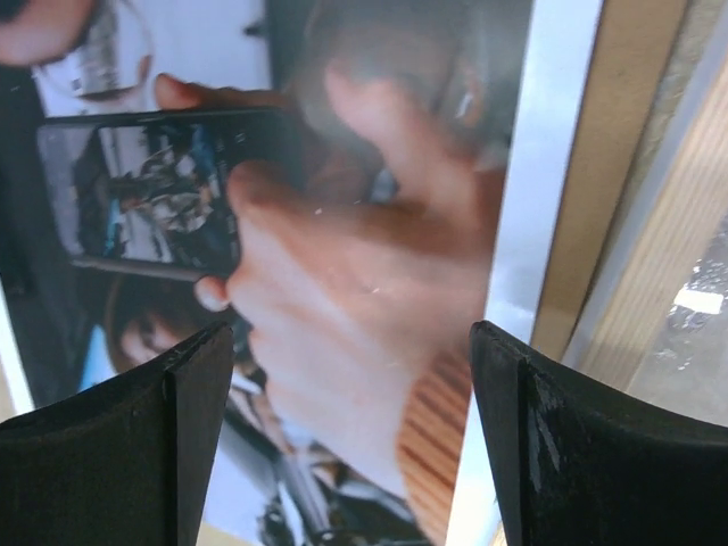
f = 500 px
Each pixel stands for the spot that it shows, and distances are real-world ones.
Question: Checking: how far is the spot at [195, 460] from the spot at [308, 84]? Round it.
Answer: 0.12 metres.

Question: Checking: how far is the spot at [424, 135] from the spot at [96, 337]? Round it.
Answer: 0.21 metres.

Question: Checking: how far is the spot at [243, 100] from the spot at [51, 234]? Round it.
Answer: 0.14 metres.

